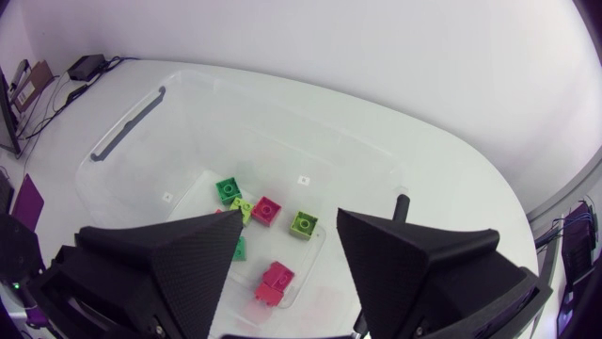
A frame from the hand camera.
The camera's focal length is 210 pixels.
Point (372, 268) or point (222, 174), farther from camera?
point (222, 174)
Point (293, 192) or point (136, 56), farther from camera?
point (136, 56)
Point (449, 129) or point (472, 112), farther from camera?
point (449, 129)
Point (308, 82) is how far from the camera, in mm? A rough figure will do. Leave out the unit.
524
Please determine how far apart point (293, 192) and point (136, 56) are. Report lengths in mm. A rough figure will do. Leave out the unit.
764
